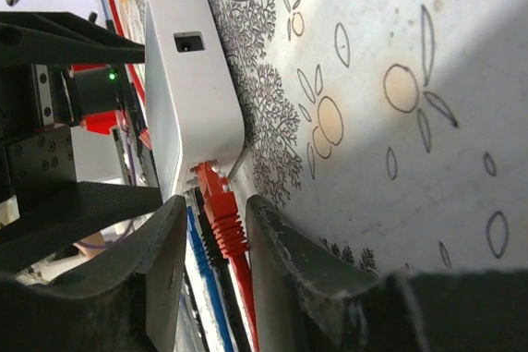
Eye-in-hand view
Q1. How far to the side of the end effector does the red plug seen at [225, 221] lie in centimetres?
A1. Right by 0.3 cm.

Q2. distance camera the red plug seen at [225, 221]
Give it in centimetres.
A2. About 13.9 cm.

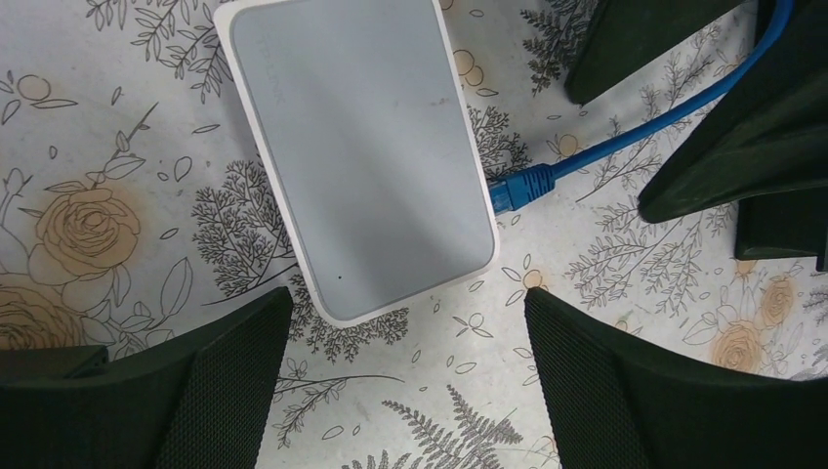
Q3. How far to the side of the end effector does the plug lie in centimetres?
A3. Right by 4.1 cm.

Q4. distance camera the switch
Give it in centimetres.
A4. About 13.3 cm.

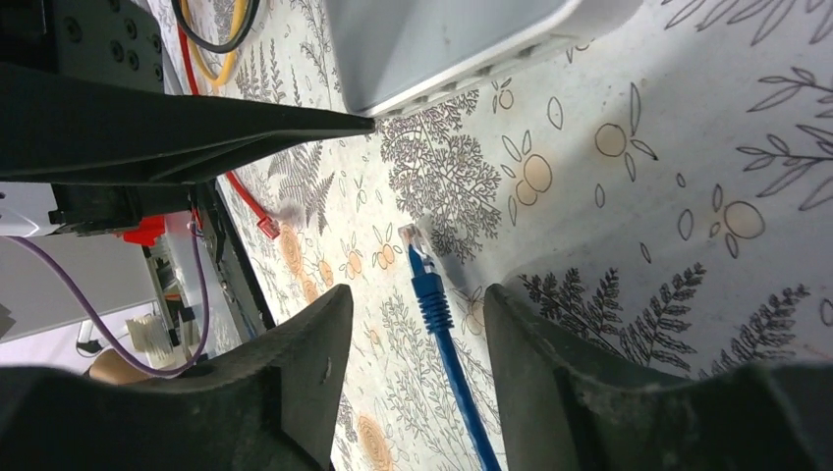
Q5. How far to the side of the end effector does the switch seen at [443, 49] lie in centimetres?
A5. Right by 0.7 cm.

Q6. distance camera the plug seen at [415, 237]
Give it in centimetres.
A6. About 17.4 cm.

